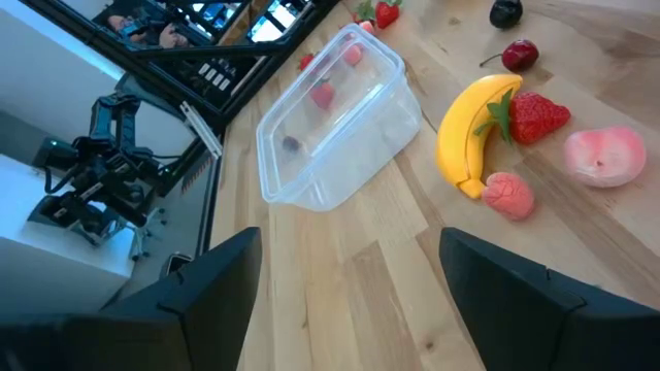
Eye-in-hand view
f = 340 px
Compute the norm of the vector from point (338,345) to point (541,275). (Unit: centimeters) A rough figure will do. Approx. 21 cm.
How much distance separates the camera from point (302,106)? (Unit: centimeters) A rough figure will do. Approx. 42 cm.
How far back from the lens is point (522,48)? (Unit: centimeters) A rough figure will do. Approx. 25 cm.
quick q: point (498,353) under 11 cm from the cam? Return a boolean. True
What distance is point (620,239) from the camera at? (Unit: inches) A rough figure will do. Approx. 6 in.
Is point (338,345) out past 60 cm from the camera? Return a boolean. False
